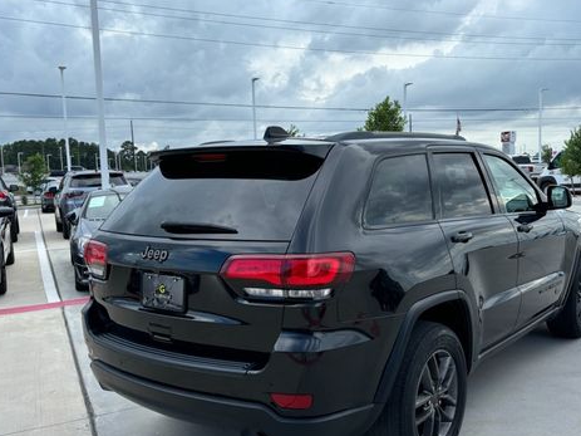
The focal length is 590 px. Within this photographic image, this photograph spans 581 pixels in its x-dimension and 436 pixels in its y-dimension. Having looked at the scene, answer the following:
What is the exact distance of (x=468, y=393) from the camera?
13.2 feet

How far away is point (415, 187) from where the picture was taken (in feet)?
10.6

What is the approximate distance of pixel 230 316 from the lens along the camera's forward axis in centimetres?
263

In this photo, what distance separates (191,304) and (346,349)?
75 centimetres

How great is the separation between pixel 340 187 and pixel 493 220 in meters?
1.49

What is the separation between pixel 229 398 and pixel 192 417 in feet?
0.83

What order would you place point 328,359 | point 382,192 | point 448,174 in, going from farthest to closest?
1. point 448,174
2. point 382,192
3. point 328,359

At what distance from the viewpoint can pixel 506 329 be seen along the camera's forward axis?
12.7 ft

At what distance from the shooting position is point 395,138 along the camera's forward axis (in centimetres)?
338

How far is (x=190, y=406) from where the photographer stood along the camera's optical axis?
8.97 feet

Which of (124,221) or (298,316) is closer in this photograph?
(298,316)

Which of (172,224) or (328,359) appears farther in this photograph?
(172,224)

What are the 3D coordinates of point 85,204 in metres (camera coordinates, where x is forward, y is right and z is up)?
(9.36, -3.16, 0.21)

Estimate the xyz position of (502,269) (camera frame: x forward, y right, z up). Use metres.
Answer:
(3.76, 1.38, -0.33)

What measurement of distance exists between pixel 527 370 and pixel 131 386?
3026 millimetres

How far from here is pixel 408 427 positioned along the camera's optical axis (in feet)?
9.25

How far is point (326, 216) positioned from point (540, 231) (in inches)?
95.6

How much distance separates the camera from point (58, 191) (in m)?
17.9

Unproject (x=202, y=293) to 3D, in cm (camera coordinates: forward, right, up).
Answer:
(270, -40, -34)

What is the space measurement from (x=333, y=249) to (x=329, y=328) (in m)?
0.34

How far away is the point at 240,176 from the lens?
2974 millimetres

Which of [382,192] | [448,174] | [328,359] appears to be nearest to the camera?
[328,359]

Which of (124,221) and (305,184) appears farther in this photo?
(124,221)
